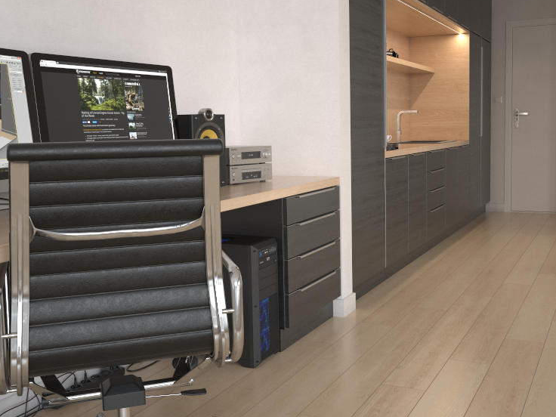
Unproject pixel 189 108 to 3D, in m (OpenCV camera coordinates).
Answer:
(-0.43, -0.49, 3.29)

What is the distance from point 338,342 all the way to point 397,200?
151 centimetres

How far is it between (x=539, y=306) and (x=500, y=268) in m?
0.98

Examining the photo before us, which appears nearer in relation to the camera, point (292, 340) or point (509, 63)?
point (292, 340)

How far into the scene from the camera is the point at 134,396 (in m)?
1.77

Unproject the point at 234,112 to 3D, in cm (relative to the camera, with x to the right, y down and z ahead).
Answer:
(-24, -53, 367)

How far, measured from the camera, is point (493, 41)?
7372 millimetres

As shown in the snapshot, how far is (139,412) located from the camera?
2466mm

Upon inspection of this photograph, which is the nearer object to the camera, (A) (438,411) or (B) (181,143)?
(B) (181,143)

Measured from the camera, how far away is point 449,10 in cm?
556

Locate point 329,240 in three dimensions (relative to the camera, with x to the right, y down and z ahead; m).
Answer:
(0.26, 0.16, 3.40)

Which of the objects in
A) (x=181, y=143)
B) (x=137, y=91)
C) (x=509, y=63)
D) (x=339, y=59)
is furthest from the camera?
(x=509, y=63)

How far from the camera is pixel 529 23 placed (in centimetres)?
716

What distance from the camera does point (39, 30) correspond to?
2.45m

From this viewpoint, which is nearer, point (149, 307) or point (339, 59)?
point (149, 307)

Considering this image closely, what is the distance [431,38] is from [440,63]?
26 centimetres

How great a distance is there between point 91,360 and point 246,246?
1.22m

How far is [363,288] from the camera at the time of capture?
4.02 m

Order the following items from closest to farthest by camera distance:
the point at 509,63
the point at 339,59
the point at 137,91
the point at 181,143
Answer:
the point at 181,143 → the point at 137,91 → the point at 339,59 → the point at 509,63

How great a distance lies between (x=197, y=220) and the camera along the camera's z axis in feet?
5.27

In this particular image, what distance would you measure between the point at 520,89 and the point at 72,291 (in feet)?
22.0

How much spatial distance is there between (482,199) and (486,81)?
1.30 m

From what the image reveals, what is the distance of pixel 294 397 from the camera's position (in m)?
2.54
